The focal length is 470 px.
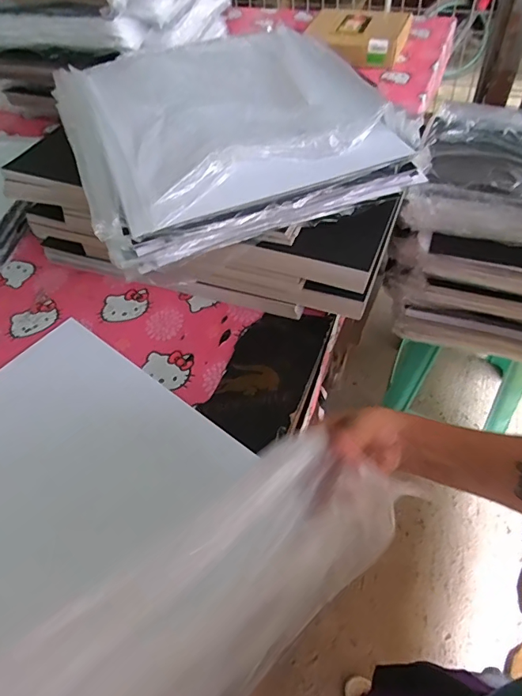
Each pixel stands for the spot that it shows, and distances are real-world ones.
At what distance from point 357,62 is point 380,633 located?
162.2 cm

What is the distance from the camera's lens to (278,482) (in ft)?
1.107

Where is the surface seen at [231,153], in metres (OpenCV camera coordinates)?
(-0.040, -0.260, 0.626)

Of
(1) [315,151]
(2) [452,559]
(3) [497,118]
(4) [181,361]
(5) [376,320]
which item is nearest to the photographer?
(1) [315,151]

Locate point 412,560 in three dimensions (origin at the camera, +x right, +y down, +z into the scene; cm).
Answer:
(44.6, 62.6, 137.5)

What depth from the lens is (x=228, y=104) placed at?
2.381 ft

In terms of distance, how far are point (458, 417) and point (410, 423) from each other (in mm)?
1390

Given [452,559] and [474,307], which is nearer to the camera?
[474,307]

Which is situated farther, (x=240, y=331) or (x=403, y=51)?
(x=403, y=51)

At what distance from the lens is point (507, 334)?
1.042 metres

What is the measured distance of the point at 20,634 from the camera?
0.508 m

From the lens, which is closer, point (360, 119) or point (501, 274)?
point (360, 119)

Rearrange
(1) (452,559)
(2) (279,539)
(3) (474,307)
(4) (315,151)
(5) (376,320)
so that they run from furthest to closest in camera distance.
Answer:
1. (5) (376,320)
2. (1) (452,559)
3. (3) (474,307)
4. (4) (315,151)
5. (2) (279,539)

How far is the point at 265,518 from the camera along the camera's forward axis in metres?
0.326

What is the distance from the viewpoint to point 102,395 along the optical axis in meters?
0.691

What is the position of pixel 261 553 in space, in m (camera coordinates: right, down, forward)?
(0.000, 0.141, 0.320)

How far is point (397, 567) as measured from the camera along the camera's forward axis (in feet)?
4.495

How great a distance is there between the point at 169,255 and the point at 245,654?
438 mm

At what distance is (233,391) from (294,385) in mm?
91

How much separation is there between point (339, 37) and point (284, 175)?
102.9 centimetres

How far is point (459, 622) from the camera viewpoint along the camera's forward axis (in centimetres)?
129.5

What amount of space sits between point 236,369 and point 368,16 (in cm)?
132.2

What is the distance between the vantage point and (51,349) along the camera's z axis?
2.457 ft
